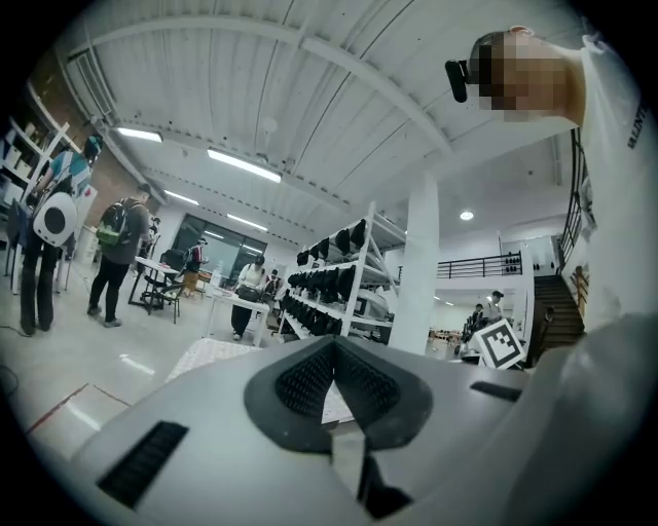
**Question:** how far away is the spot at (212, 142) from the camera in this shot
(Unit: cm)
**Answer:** 183.1 cm

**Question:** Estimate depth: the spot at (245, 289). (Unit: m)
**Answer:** 2.136 m

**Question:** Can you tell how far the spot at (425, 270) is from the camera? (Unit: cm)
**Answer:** 118.6 cm

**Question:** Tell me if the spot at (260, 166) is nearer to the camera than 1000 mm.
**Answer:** no

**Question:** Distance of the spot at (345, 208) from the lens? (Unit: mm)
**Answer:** 2882 mm

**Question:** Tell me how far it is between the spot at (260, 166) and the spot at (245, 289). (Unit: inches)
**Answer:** 71.3 in

